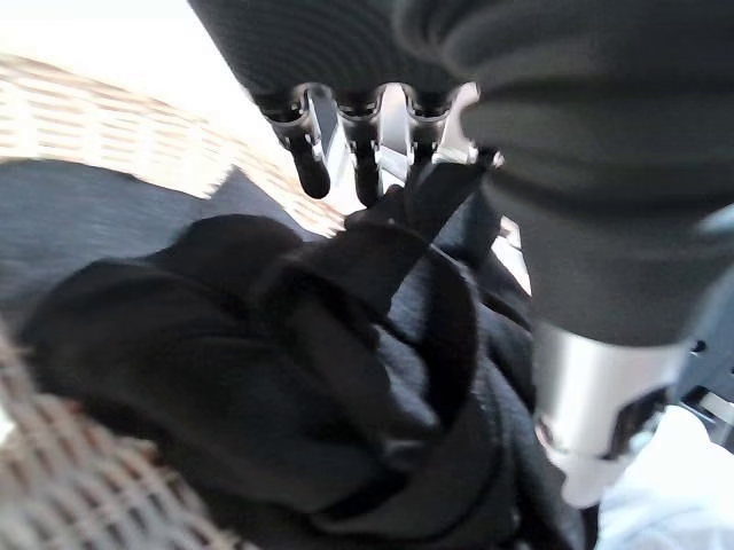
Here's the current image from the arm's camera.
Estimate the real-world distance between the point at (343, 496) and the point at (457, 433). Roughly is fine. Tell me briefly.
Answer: Just about 3 cm.
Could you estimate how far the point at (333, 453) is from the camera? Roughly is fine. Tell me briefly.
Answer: 9 cm.
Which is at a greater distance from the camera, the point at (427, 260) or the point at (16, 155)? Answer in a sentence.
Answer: The farther one is the point at (16, 155).
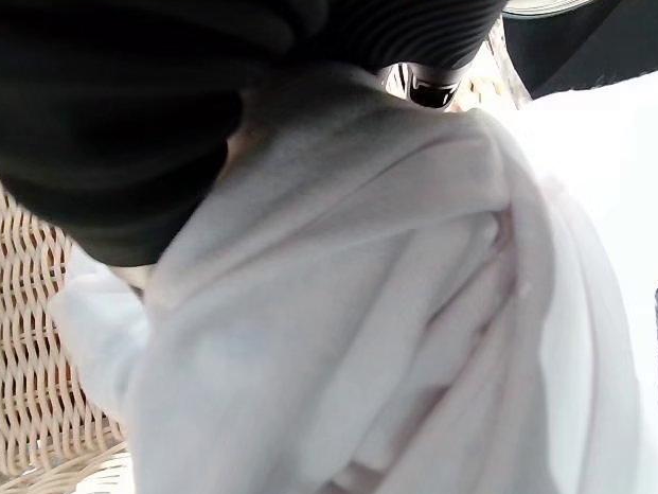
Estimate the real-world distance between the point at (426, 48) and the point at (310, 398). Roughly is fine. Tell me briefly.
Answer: Just about 8 cm.
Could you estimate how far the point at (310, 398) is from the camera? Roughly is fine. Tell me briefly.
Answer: 7 cm.
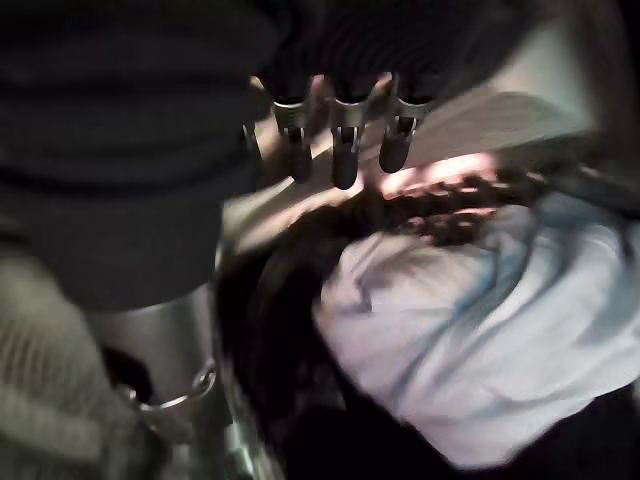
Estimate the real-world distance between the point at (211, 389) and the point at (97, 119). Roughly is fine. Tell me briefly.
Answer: Just about 8 cm.
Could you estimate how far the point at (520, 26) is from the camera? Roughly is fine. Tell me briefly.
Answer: 15 cm.
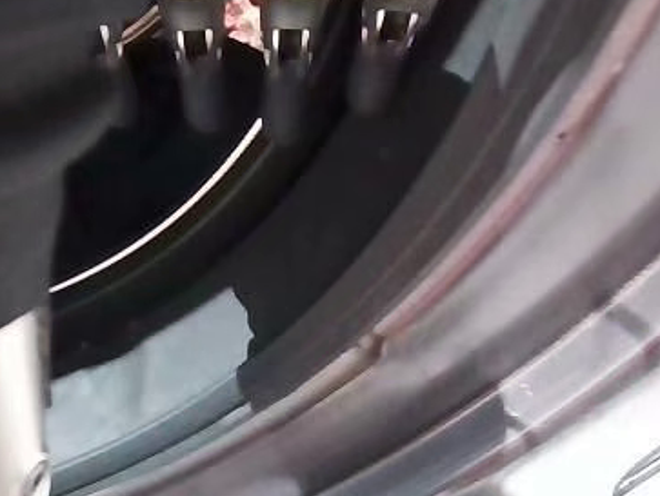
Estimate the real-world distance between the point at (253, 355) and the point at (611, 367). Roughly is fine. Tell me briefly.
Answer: Just about 10 cm.
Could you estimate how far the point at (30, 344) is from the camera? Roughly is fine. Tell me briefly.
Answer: 7 cm.
